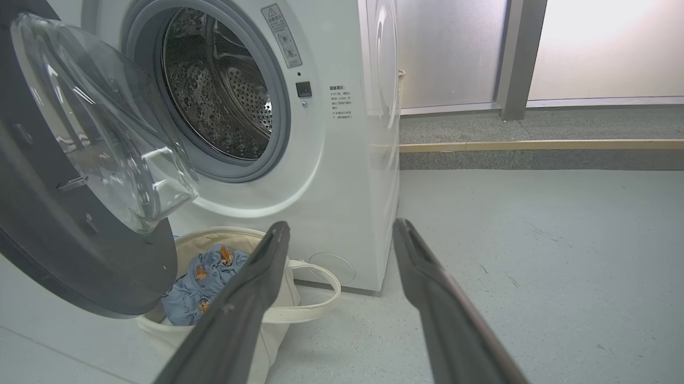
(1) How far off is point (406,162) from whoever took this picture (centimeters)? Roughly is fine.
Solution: That's 115 centimeters.
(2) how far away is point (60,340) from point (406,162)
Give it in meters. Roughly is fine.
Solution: Roughly 1.26 meters.
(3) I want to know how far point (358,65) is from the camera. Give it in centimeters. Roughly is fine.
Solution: Estimated at 36 centimeters.
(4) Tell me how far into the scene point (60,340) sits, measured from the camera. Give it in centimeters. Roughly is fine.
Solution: Looks like 65 centimeters.
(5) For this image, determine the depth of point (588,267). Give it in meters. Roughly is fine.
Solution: Its depth is about 0.62 meters.
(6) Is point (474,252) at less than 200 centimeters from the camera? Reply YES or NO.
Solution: YES.
